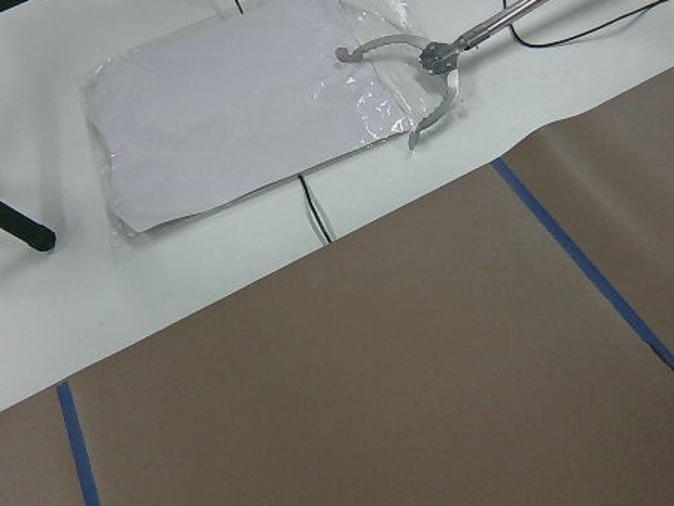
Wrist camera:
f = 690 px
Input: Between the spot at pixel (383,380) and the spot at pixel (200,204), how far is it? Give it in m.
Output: Straight line: 0.335 m.
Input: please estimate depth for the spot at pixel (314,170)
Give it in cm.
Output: It's 76.3 cm away.
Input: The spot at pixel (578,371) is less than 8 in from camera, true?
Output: No
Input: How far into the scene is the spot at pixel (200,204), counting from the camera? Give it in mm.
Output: The depth is 753 mm.
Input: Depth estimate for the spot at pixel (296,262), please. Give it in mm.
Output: Roughly 579 mm from the viewpoint.
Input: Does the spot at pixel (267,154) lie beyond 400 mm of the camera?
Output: Yes
